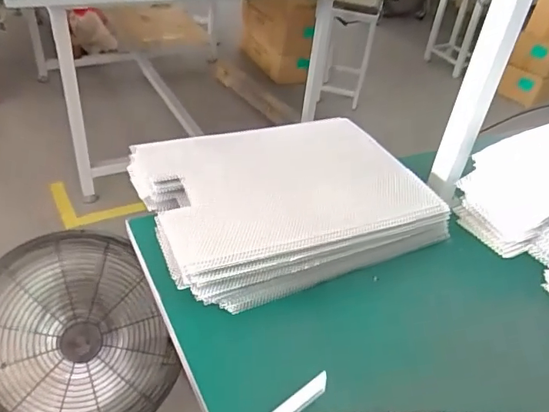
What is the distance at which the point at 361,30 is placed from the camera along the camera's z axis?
7.585 ft

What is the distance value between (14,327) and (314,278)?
27.44 inches

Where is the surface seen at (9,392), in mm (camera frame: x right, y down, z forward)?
(-520, 366, 977)

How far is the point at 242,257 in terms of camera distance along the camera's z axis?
524 millimetres

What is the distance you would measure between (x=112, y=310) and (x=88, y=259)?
0.406 ft

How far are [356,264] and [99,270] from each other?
68.0cm

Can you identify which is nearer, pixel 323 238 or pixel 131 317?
pixel 323 238

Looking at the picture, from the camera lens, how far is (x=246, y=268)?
52.3 cm

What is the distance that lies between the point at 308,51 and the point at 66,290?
1.750 meters

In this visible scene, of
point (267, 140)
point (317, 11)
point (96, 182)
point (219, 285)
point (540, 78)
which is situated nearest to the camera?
point (219, 285)

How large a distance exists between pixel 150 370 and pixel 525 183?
0.819m

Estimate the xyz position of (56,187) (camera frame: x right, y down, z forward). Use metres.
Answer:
(-0.796, -0.069, 1.816)

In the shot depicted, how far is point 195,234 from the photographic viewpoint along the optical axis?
0.597m

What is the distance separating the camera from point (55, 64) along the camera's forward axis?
2.373m

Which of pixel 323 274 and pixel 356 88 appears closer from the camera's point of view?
pixel 323 274

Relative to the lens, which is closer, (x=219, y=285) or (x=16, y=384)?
(x=219, y=285)

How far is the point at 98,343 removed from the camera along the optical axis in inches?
40.31

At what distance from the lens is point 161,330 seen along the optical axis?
1.070 metres

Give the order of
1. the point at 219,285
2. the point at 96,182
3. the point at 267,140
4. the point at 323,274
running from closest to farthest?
the point at 219,285 < the point at 323,274 < the point at 267,140 < the point at 96,182

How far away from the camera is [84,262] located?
108.2 cm

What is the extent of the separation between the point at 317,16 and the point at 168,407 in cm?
165.7

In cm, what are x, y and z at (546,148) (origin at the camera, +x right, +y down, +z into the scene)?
(37.1, -7.8, 67.9)

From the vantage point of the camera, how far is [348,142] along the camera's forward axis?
72.6 centimetres
